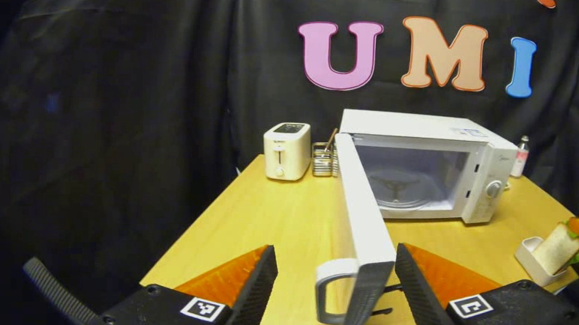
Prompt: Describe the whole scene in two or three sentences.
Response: A light wooden table holds a white microwave with its door swung open toward the camera, a cream toaster, a wire rack and a small white container of food-like items at the right edge. Black curtains hang behind it, decorated with colourful letters. Two dark gripper fingers with orange inner surfaces and printed square markers reach in from the bottom.

Prompt: please estimate depth for the table at <260, 222>
Response: Maybe 53.6 cm.

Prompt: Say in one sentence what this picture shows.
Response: A robot gripper with orange-lined fingers is in front of an open white microwave on a yellowish wooden table, with a toaster behind it and a dark curtain as the backdrop.

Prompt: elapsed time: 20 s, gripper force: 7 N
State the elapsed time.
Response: The elapsed time is 20 s.

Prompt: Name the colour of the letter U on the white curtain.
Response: Pinkish purple, but the curtain is black.

